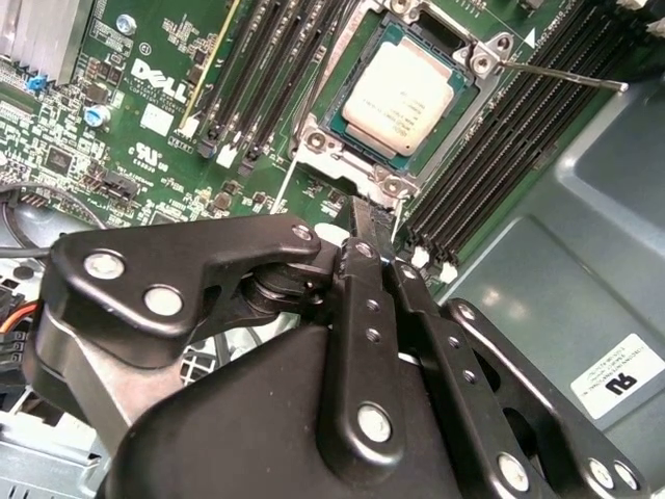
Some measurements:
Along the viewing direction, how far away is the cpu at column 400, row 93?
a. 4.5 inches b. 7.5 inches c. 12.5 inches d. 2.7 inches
b
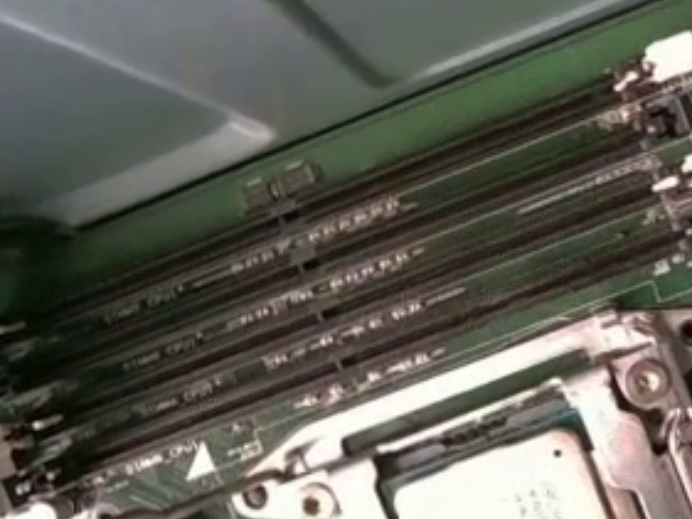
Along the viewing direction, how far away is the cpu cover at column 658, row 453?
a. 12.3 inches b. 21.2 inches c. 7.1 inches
c
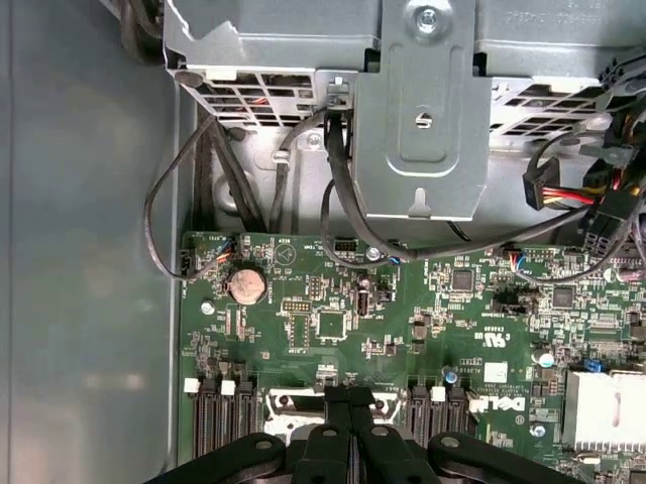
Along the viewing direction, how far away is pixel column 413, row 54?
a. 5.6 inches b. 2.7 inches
a
